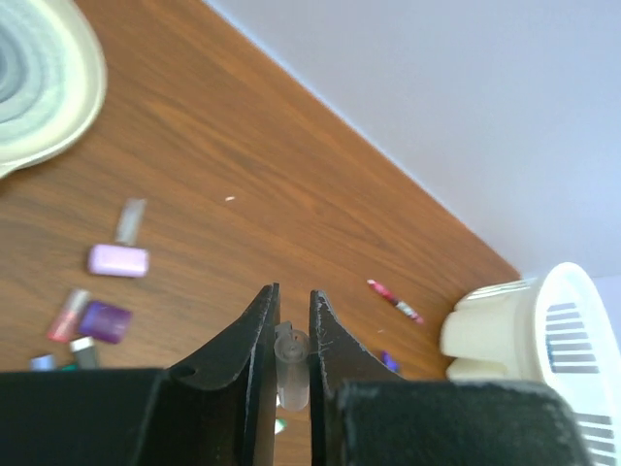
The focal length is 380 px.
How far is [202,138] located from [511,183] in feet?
1.596

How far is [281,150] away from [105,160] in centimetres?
19.9

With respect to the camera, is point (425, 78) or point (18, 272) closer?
point (18, 272)

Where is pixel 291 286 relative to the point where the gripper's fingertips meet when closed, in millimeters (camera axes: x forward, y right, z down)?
(278, -20, 33)

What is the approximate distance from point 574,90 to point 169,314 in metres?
0.506

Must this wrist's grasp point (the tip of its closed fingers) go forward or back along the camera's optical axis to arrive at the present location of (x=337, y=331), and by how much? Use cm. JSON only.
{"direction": "back", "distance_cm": 4.9}

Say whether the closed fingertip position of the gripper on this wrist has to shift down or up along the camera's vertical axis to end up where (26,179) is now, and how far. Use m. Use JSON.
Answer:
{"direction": "up", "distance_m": 0.068}

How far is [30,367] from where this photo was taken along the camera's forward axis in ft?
0.859

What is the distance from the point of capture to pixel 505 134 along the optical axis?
0.520 metres

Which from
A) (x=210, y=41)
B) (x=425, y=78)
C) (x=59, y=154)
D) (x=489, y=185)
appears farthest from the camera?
(x=489, y=185)

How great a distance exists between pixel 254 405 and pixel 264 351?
0.016 metres

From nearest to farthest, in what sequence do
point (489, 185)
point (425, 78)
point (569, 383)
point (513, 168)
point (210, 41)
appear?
point (210, 41) → point (425, 78) → point (513, 168) → point (489, 185) → point (569, 383)

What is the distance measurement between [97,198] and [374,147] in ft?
1.316

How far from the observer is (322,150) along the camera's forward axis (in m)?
0.509

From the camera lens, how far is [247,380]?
2.76 inches

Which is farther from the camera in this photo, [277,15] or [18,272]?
[277,15]

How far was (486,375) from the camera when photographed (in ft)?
1.688

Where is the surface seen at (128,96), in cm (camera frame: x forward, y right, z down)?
(34.9, -17.5, -13.0)

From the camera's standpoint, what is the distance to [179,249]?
0.351m

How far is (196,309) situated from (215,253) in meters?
0.057

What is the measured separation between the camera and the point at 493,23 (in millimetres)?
391

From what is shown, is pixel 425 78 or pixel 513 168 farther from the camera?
pixel 513 168

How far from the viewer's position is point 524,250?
78.2cm

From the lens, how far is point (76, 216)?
11.82 inches

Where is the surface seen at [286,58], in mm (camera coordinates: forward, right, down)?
(485, -39, -228)

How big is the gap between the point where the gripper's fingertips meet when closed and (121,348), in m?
0.224

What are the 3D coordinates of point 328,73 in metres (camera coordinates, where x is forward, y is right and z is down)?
(0.491, 0.015, -0.212)
